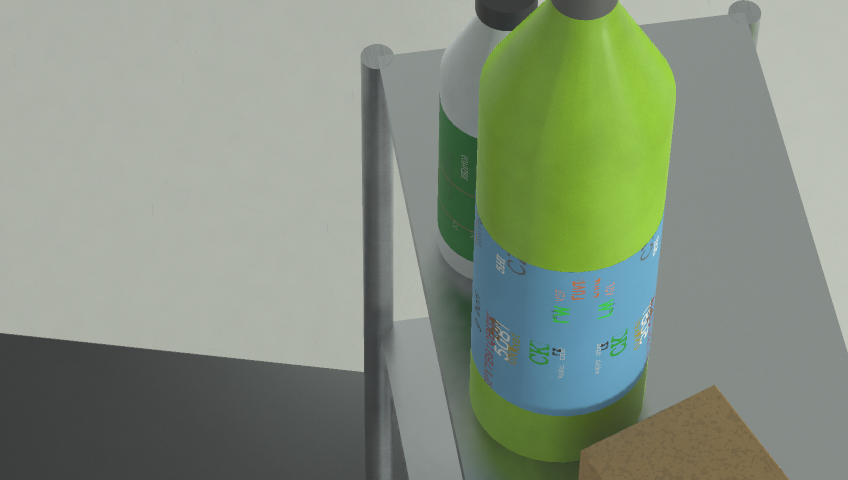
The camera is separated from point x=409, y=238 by 324 centimeters.
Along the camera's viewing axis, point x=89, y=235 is 324 centimeters out.
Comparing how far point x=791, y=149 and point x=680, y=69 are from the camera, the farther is point x=791, y=149.
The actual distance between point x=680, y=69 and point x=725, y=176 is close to 8 centimeters.
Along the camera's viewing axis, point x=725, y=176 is 172 centimeters out.
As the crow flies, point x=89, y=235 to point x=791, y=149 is 71 centimeters.
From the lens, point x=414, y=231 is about 170 centimeters away.
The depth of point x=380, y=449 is 206 centimeters.
